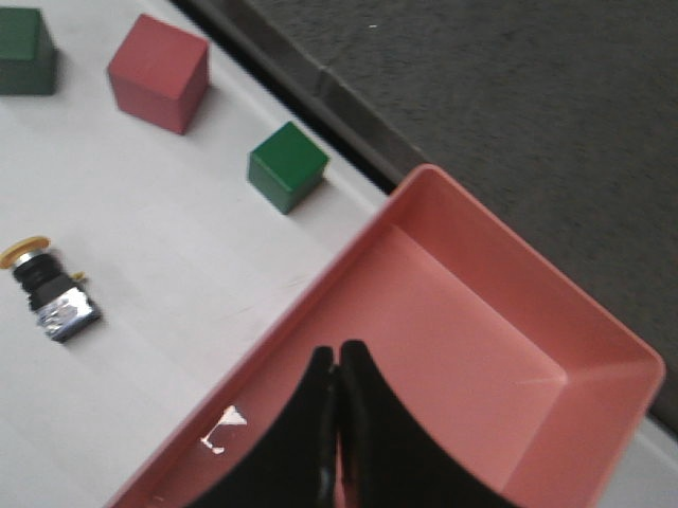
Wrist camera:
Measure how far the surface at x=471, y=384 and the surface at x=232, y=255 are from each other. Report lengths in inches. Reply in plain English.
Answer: Looks like 9.1 inches.
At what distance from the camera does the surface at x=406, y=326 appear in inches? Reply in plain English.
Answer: I'd say 17.5 inches.
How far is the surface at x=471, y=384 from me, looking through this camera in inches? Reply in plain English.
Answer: The camera is 17.5 inches from the surface at x=471, y=384.
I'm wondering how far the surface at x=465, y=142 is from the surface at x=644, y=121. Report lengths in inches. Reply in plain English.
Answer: I get 7.0 inches.
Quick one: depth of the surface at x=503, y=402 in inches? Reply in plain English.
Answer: About 17.7 inches.
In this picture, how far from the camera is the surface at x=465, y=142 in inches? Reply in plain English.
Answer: Approximately 15.9 inches.
